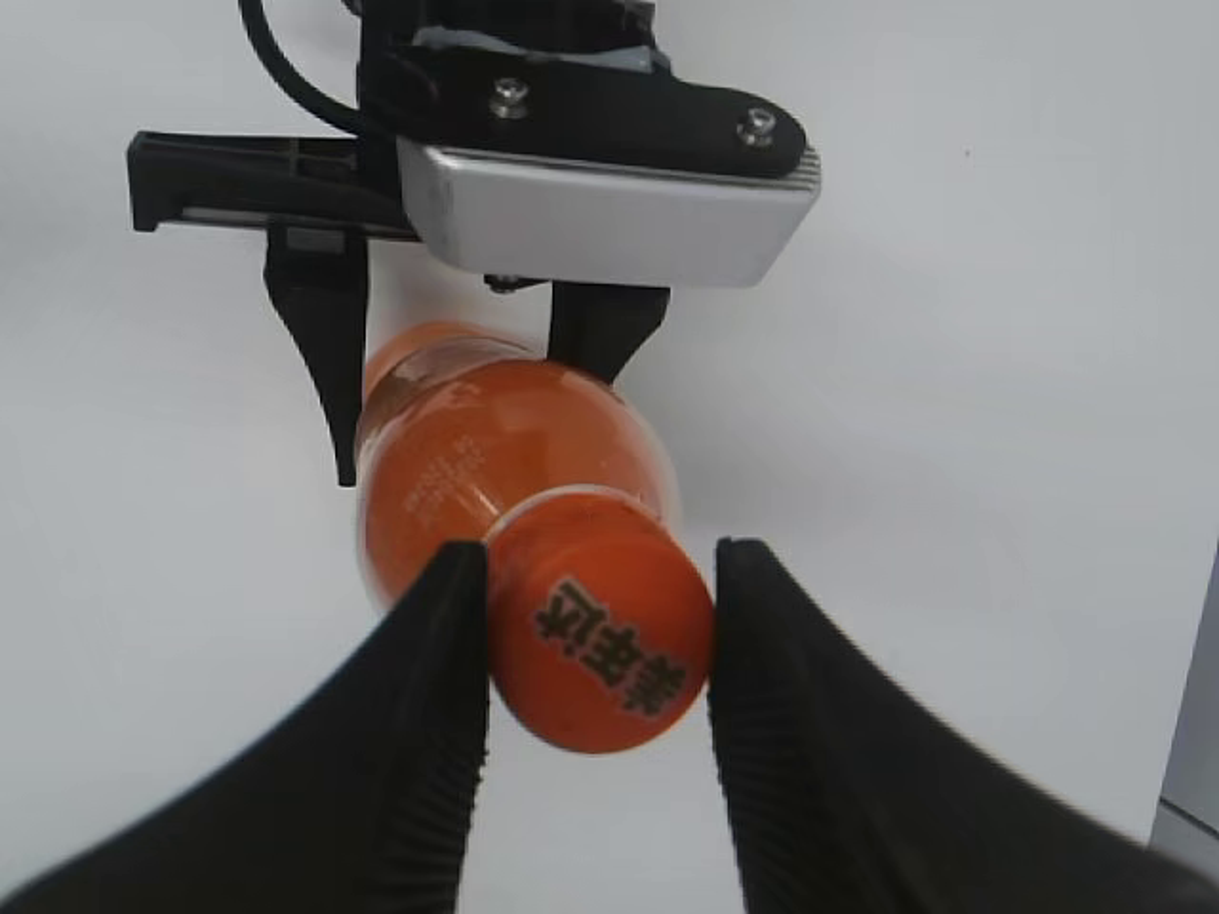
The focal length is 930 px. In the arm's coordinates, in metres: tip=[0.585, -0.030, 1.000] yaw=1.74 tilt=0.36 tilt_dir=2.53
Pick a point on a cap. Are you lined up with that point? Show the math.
Cap: pixel (600, 644)
Spot straight below the gripper: (604, 618)
Gap right in the image ~ -0.003 m
Gap up in the image ~ 0.001 m
Image right, in the arm's axes = (cos(yaw), sin(yaw)) = (cos(1.74), sin(1.74)) = (-0.168, 0.986)
Image up, in the arm's axes = (-sin(yaw), cos(yaw)) = (-0.986, -0.168)
Move = gap right * image right + gap up * image up = -0.003 * (-0.168, 0.986) + 0.001 * (-0.986, -0.168) = (0.000, -0.003) m
Goal = tip + move = (0.585, -0.030) + (0.000, -0.003) = (0.585, -0.033) m
Length of the move = sqrt(0.000**2 + (-0.003)**2) = 0.003 m
Lined up (within 0.02 m)? 0.003 < 0.02, so yes
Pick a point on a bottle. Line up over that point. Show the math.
Bottle: pixel (496, 459)
Spot straight below the gripper: (604, 618)
Gap right in the image ~ -0.008 m
Gap up in the image ~ 0.016 m
Image right, in the arm's axes = (cos(yaw), sin(yaw)) = (cos(1.74), sin(1.74)) = (-0.168, 0.986)
Image up, in the arm's axes = (-sin(yaw), cos(yaw)) = (-0.986, -0.168)
Move = gap right * image right + gap up * image up = -0.008 * (-0.168, 0.986) + 0.016 * (-0.986, -0.168) = (-0.014, -0.011) m
Goal = tip + move = (0.585, -0.030) + (-0.014, -0.011) = (0.571, -0.041) m
Length of the move = sqrt((-0.014)**2 + (-0.011)**2) = 0.018 m
Already lined up (within 0.02 m)? 0.018 < 0.02, so yes
